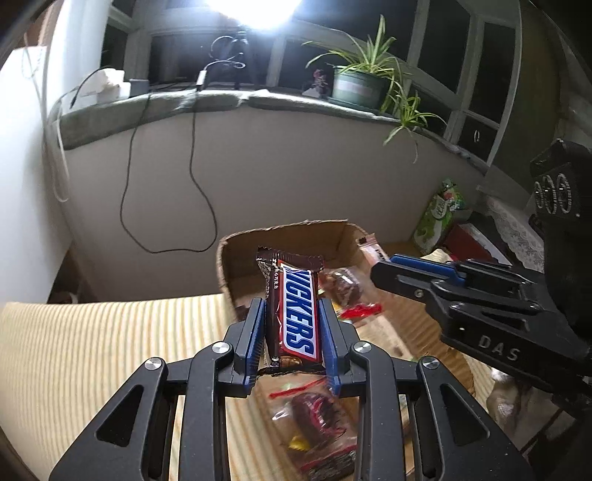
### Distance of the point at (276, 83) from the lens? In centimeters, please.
96.7

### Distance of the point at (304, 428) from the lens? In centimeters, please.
12.2

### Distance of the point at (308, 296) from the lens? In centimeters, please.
11.4

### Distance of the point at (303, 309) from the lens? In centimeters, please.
10.7

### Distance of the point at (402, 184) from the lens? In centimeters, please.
65.4

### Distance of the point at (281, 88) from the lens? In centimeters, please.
98.0

